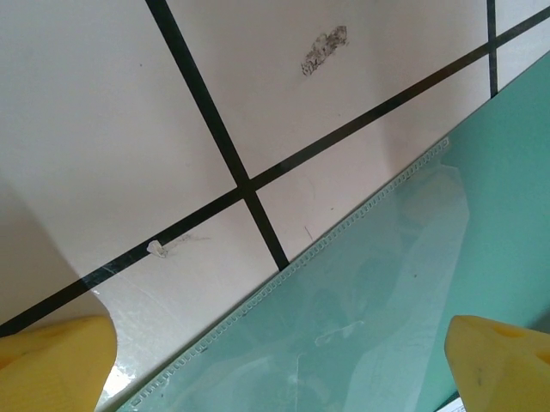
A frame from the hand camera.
Can you tell how far the spot at pixel (292, 41) is from the camera? (in inches) Number only. 3.3
What distance separates the spot at pixel (14, 376) from the camera? (in inches) Number only. 2.4
Which one is deeper in the image, the spot at pixel (14, 396) or the spot at pixel (284, 41)? spot at pixel (284, 41)
Report the depth value at the spot at pixel (450, 24). (in inches) Number only. 4.1
Let me know the depth of the spot at pixel (270, 21). (in inches) Number only. 3.2
Estimate the distance from the camera to the spot at pixel (320, 107). (in inches) Number only. 3.7
